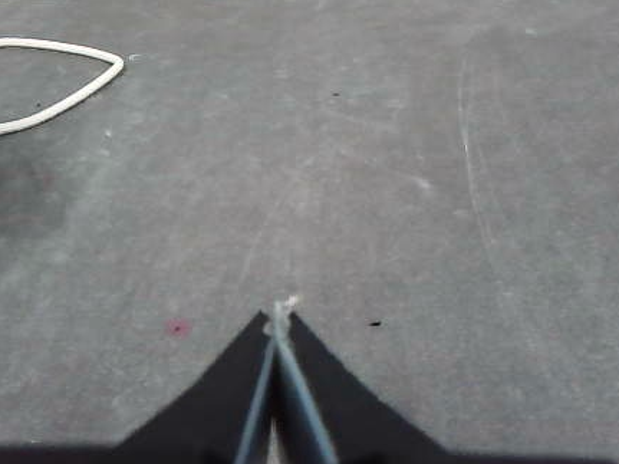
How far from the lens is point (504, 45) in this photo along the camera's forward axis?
1.856ft

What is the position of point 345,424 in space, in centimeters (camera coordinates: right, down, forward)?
(0.5, 2.5, 8.7)

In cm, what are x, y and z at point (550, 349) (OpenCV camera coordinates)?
(10.2, 5.0, 28.4)

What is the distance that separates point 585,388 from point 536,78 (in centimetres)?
30.9

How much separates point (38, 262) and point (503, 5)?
1.731 feet

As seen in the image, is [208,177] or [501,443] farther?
[208,177]

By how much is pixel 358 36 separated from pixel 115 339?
15.73 inches

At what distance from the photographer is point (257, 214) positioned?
0.365 metres

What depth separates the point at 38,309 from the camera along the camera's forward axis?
30.3 cm

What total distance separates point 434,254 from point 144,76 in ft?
1.005

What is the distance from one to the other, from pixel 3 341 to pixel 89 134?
19.6cm

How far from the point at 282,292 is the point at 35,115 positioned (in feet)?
0.854

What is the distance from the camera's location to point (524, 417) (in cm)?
25.7

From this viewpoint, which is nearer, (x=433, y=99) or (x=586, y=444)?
(x=586, y=444)

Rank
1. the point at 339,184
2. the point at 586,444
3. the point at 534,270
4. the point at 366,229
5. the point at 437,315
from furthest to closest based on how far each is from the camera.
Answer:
the point at 339,184
the point at 366,229
the point at 534,270
the point at 437,315
the point at 586,444

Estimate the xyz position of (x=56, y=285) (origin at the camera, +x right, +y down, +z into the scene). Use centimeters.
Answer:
(-12.5, 2.6, 31.7)

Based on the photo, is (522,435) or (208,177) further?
(208,177)

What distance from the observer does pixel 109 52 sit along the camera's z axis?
1.858ft

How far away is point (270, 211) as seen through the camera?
1.202 ft

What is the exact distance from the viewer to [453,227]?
1.162 feet

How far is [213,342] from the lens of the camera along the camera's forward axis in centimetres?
28.7

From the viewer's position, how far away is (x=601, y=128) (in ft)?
1.448

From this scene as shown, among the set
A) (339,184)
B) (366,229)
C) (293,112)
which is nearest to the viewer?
(366,229)
